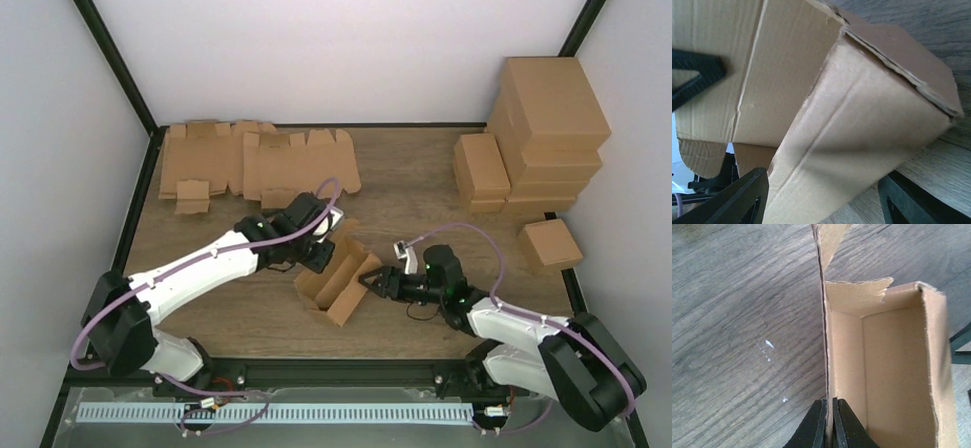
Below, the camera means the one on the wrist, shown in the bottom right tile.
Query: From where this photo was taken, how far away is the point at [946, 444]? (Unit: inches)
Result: ~5.0 in
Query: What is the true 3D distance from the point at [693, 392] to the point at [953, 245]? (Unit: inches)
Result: ~14.2 in
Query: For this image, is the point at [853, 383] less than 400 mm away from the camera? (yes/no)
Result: Yes
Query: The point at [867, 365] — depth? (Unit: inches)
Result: ~7.9 in
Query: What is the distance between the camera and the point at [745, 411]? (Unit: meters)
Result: ~0.218 m
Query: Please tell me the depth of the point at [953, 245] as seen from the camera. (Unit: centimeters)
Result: ~25.9 cm
